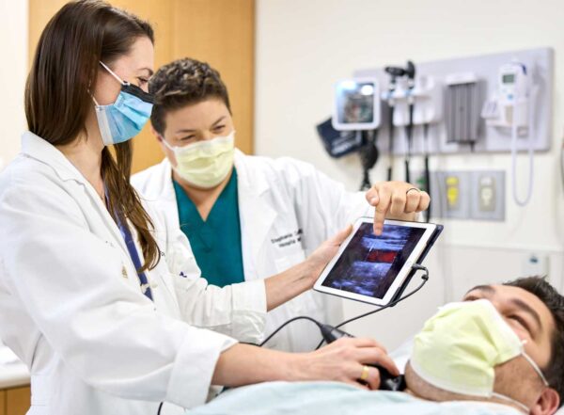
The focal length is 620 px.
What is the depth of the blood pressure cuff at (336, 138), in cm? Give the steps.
Edges: (329, 117), (346, 155)
True size: about 17.2 cm
Size in the image = sqrt((346 - 329)^2 + (155 - 117)^2) = 42 px
Depth = focal length * true size / size in the image = 620 * 17.2 / 42 = 253.9 cm
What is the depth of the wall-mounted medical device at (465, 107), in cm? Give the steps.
Edges: (463, 73), (460, 144)
True size: about 25.8 cm
Size in the image = sqrt((463 - 460)^2 + (144 - 73)^2) = 71 px
Depth = focal length * true size / size in the image = 620 * 25.8 / 71 = 225.3 cm
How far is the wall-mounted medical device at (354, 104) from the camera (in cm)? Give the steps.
Edges: (356, 78), (356, 130)
True size: about 20.6 cm
Size in the image = 130 - 78 = 52 px
Depth = focal length * true size / size in the image = 620 * 20.6 / 52 = 245.6 cm
